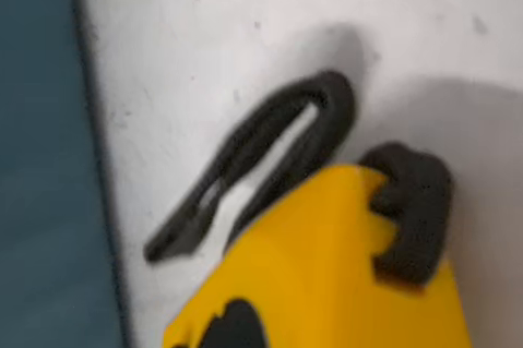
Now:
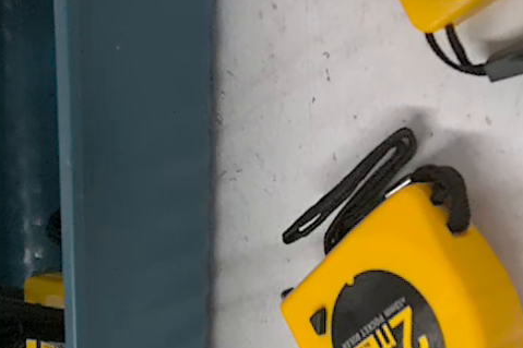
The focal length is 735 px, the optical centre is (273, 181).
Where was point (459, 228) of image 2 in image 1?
[408, 268]
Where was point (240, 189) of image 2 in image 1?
[133, 142]
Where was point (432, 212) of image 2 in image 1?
[360, 225]
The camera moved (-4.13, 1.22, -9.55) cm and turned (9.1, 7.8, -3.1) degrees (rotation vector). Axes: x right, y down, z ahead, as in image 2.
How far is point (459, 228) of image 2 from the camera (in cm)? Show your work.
Match in image 1: (408, 268)
Lens distortion: small, but non-square pixels can throw off triangulation
Estimated depth ~ 17.7 cm
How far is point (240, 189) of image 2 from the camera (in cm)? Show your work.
Match in image 1: (133, 142)
Lens distortion: small
With the camera's turn undone = (133, 142) rotated by (-9.1, -7.8, 3.1) degrees = (24, 249)
Parallax in x = 24 - 240 = -216 px
Pixels from centre = 24 - 273 = -249 px
Depth = (focal length * move right - pixels from centre * move ahead) / parallax = (735 * (-4.13) - (-249) * (-9.55)) / (-216) = (-3035.55 - 2377.95) / (-216) = -5413.5 / (-216) = 25.1 cm
